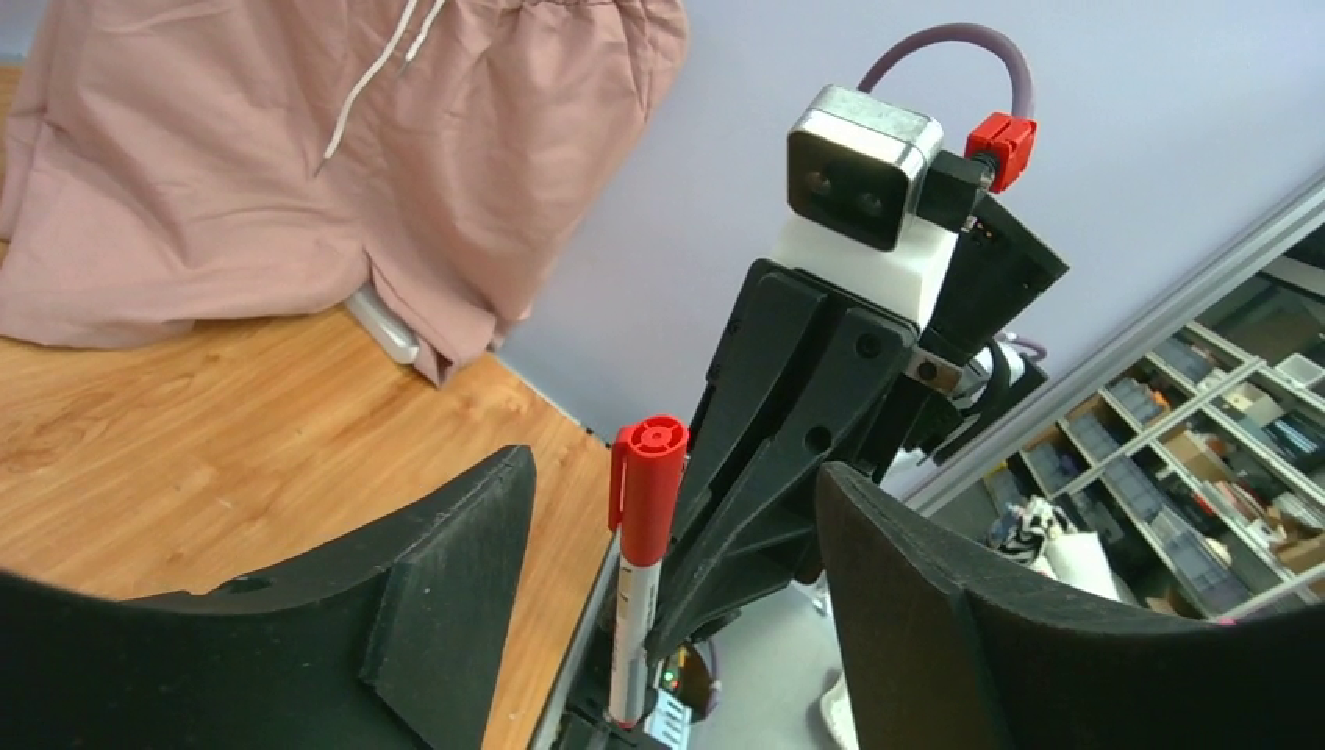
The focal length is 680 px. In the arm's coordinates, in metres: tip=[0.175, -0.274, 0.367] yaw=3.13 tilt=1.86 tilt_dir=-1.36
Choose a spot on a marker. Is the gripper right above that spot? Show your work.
Marker: pixel (650, 441)
Spot straight below the gripper: below the picture
Gap right in the picture ~ -0.012 m
Gap up in the picture ~ -0.010 m (measured parallel to the ground, though from here the point appears above the landing spot)
Picture right, in the arm's axes = (cos(yaw), sin(yaw)) = (cos(3.13), sin(3.13)) = (-1.000, 0.012)
Picture up, in the arm's axes = (-sin(yaw), cos(yaw)) = (-0.012, -1.000)
Move = gap right * picture right + gap up * picture up = -0.012 * (-1.000, 0.012) + (-0.010) * (-0.012, -1.000) = (0.012, 0.010) m
New position = tip + move = (0.175, -0.274) + (0.012, 0.010) = (0.187, -0.264) m
Distance to move = sqrt(0.012**2 + 0.010**2) = 0.016 m
Lined up (within 0.02 m)? 0.016 < 0.02, so yes
